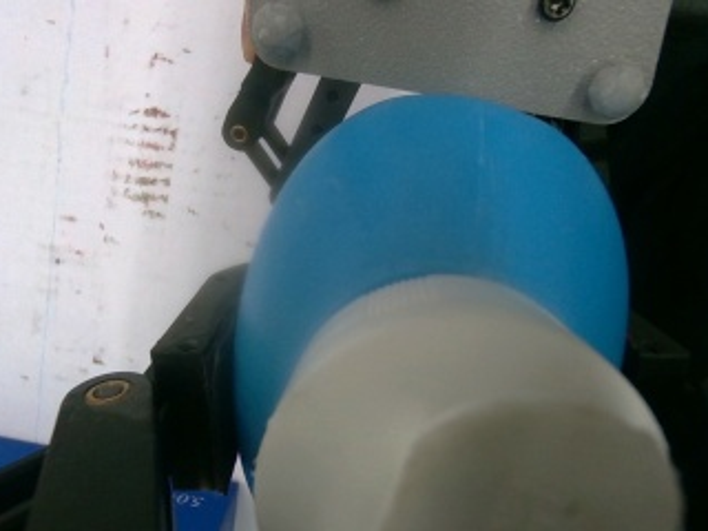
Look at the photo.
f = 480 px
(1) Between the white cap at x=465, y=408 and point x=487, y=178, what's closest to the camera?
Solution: The white cap at x=465, y=408 is closer.
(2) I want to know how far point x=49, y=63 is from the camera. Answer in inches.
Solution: Roughly 12.1 in from the viewpoint.
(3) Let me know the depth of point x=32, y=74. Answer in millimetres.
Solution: I'd say 309 mm.
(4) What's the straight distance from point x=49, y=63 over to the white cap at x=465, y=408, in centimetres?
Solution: approx 36.5 cm
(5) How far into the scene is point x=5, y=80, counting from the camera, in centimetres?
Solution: Roughly 31.0 cm from the viewpoint.
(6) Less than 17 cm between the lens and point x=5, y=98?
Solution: nope
